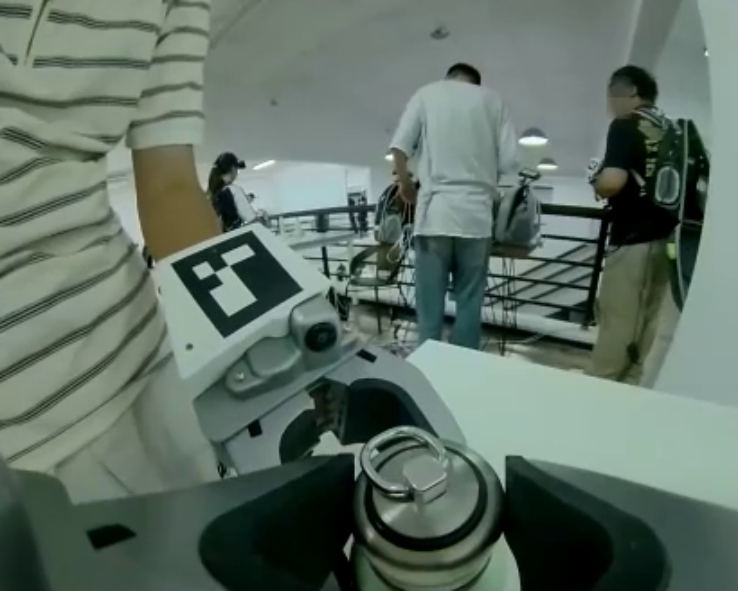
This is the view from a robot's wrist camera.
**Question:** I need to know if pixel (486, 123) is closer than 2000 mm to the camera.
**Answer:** yes

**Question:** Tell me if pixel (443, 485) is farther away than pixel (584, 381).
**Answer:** no

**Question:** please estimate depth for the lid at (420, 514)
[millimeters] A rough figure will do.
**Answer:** about 64 mm

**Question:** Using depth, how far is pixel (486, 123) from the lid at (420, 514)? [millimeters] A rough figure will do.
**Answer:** about 1393 mm

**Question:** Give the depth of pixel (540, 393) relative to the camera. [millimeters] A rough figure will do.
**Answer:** about 275 mm

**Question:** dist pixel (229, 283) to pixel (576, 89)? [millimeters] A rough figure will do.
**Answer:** about 4886 mm

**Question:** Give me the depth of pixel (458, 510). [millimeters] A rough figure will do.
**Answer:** about 62 mm

